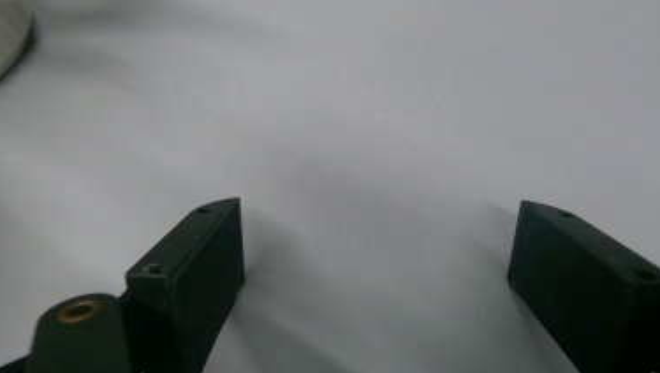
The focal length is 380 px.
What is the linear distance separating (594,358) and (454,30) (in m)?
0.129

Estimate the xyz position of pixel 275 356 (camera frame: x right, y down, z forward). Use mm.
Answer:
(-13, 41, 92)

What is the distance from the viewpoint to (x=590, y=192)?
113 mm

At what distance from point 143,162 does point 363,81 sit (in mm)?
79

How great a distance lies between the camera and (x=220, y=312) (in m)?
0.077

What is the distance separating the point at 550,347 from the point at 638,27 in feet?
0.459

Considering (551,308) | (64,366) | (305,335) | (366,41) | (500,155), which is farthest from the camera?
(366,41)

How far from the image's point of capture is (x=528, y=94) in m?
0.135

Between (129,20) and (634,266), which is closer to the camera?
(634,266)

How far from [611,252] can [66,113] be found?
16.1 centimetres

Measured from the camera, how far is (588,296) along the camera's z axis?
0.064 metres

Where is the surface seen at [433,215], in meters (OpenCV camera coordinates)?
(0.030, 0.009, 0.111)

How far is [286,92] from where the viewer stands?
137 mm

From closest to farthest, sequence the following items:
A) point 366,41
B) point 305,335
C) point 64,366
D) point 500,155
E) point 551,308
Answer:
point 64,366, point 551,308, point 305,335, point 500,155, point 366,41

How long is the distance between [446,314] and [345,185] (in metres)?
0.046

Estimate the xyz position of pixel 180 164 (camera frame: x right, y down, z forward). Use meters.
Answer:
(-0.047, -0.007, 0.122)

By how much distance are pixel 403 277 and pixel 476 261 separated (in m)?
0.021

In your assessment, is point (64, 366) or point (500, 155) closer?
point (64, 366)

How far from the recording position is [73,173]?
12.2cm

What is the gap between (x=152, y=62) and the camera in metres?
0.147

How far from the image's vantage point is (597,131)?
0.125m

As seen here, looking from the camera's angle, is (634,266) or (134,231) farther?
(134,231)

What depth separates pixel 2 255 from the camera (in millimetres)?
108
